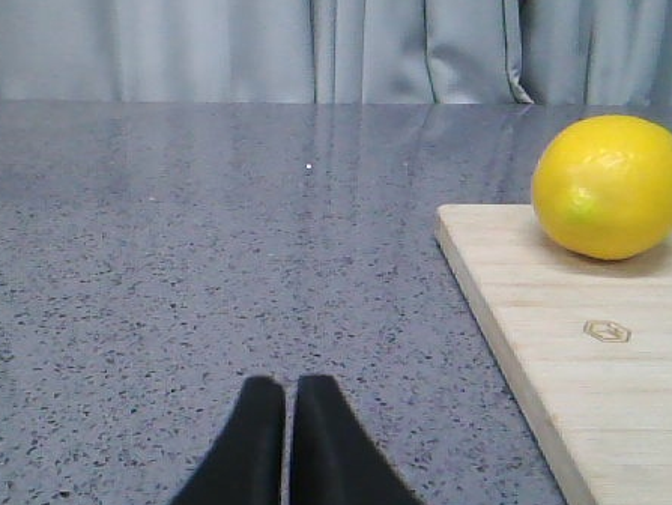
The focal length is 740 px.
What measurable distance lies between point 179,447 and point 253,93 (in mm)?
517

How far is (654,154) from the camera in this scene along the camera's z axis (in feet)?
1.094

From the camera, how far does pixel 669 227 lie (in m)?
0.336

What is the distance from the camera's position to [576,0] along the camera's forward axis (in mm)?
688

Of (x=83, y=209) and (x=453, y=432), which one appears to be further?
(x=83, y=209)

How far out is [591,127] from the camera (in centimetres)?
35.1

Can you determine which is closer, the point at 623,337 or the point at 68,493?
the point at 68,493

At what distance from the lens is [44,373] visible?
0.287m

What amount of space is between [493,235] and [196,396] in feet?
0.586

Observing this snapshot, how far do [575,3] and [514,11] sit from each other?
0.187 ft

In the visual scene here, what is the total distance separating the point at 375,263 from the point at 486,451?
14.7 cm

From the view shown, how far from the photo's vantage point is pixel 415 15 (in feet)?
2.311

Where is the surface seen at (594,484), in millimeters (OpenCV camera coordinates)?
(73, 65, 220)

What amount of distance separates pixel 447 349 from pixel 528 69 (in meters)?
0.490

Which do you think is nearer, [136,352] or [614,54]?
[136,352]

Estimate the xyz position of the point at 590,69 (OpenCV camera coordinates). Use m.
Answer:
(0.251, -0.181, 0.747)

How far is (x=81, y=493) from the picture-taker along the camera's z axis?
9.11 inches

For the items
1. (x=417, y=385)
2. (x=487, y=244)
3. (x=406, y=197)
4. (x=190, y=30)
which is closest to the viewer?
(x=417, y=385)

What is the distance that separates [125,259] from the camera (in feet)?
1.259

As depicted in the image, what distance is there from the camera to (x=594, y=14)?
0.722 meters

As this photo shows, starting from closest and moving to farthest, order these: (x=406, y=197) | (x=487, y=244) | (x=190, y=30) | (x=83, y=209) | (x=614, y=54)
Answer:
(x=487, y=244)
(x=83, y=209)
(x=406, y=197)
(x=190, y=30)
(x=614, y=54)

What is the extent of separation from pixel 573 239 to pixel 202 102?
1.508 feet

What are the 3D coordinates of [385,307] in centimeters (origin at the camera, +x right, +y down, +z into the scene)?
(2.3, 2.5, 34.8)
